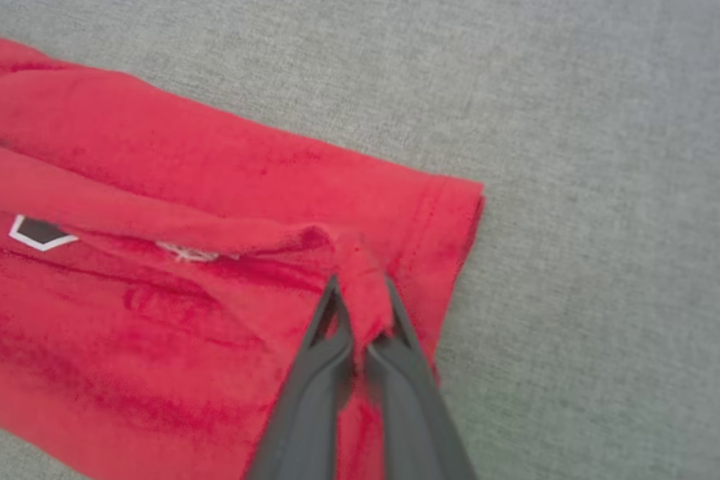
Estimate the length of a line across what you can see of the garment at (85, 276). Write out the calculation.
Real size ≈ 13.7 cm
Endpoints: (32, 441), (147, 85)
Size in the image = √((147 − 32)² + (441 − 85)²) = 374 px
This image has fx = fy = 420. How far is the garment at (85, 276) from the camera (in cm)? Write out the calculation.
Depth = focal length × real size ÷ size in the image = 420 × 13.7 ÷ 374 = 15.4 cm
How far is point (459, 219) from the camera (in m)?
0.143
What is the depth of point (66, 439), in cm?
13.8
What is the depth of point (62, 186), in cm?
14.9
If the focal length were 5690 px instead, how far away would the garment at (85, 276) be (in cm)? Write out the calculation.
Depth = focal length × real size ÷ size in the image = 5690 × 13.7 ÷ 374 = 208.4 cm
